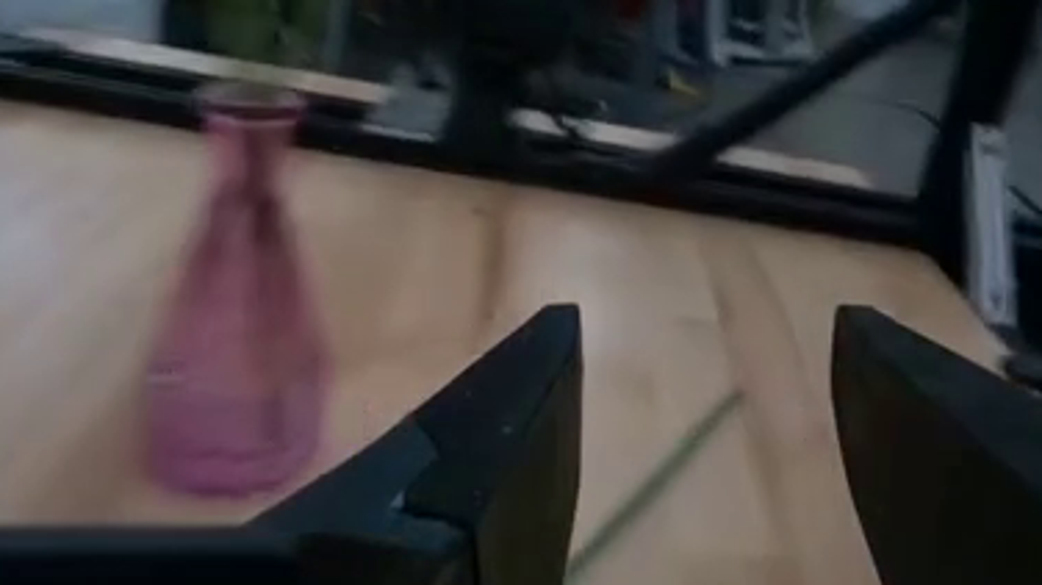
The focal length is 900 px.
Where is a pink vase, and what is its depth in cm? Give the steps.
Position in the image: (236, 364)
Endpoints: (236, 84), (236, 494)
Size in the image = 494 - 84 = 410 px
Real size ≈ 15.1 cm
Depth = focal length * real size / size in the image = 900 * 15.1 / 410 = 33.1 cm
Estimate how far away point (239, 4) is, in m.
0.28
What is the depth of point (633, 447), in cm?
40.8
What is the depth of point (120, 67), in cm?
67.3
